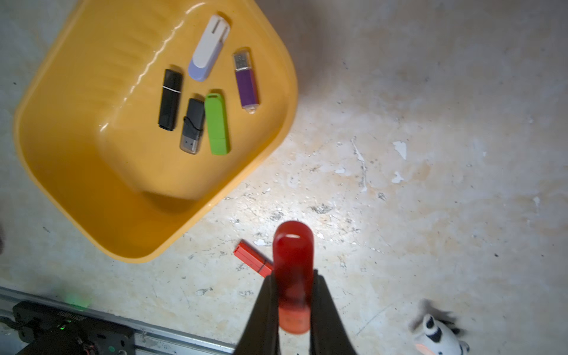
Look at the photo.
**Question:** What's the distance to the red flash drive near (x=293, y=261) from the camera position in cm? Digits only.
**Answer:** 7.1

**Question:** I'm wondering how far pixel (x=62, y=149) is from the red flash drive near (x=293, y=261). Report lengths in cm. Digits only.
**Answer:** 25.8

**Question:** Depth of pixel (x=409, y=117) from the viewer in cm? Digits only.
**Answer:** 19.3

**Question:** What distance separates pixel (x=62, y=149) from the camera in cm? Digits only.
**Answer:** 19.3

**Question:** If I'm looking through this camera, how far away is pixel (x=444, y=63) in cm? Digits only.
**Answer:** 18.0

